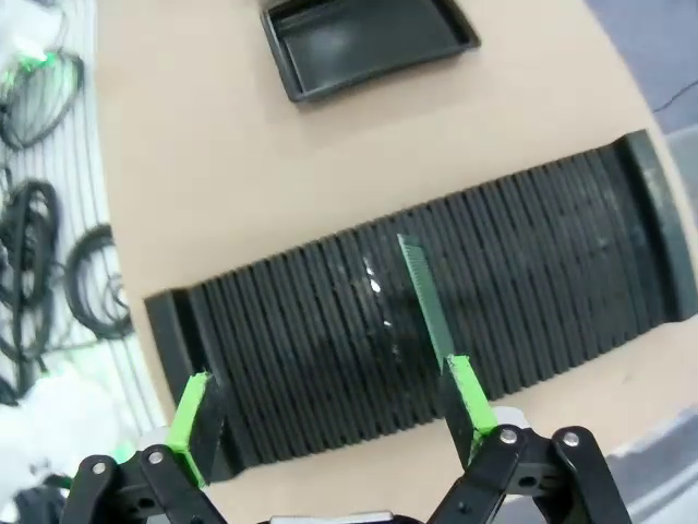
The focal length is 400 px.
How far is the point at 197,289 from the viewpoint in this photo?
0.330 meters

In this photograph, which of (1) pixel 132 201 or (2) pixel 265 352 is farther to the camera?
(1) pixel 132 201

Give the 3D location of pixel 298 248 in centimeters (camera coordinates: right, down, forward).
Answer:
(-4.3, -1.8, 32.7)

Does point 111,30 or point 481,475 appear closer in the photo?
point 481,475

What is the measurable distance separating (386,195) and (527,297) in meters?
0.150

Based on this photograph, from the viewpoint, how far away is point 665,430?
0.303 m

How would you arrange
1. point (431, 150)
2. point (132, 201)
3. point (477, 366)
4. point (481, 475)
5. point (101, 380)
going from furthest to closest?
point (101, 380)
point (132, 201)
point (431, 150)
point (477, 366)
point (481, 475)

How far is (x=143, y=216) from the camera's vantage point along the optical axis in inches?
14.49

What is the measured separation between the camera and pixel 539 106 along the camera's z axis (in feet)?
1.096

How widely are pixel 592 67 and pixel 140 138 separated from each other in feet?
1.643

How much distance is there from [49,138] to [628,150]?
880mm

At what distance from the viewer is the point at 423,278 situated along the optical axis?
311 millimetres

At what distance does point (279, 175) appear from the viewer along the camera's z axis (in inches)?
14.00

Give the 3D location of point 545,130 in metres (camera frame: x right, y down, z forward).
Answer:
(0.188, -0.134, 0.332)

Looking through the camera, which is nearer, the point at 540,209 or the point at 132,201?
the point at 540,209

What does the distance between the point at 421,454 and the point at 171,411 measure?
243 mm

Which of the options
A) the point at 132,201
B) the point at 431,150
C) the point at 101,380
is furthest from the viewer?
the point at 101,380

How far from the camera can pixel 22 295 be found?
50.6cm

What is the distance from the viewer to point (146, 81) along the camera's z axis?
383 mm

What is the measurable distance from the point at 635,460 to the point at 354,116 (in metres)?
0.491

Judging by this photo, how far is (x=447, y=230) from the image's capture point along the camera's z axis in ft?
1.039

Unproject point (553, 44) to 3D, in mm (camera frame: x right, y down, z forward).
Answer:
(218, -242, 336)

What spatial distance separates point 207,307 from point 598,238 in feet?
1.148
